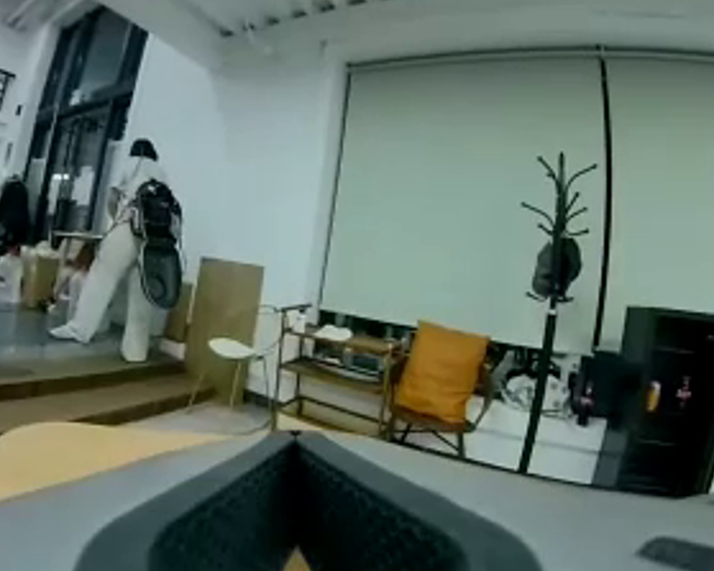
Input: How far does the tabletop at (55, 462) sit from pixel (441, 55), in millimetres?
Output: Roughly 3023 millimetres.
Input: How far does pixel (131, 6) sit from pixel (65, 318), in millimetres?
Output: Roughly 2499 millimetres.
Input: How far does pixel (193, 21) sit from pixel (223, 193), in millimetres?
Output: Roughly 1433 millimetres.
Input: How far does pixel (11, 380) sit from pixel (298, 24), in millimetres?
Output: Roughly 3053 millimetres.
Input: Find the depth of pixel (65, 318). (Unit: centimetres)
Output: Roughly 266.4 centimetres.
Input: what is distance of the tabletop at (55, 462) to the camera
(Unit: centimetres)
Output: Roughly 76.6 centimetres.
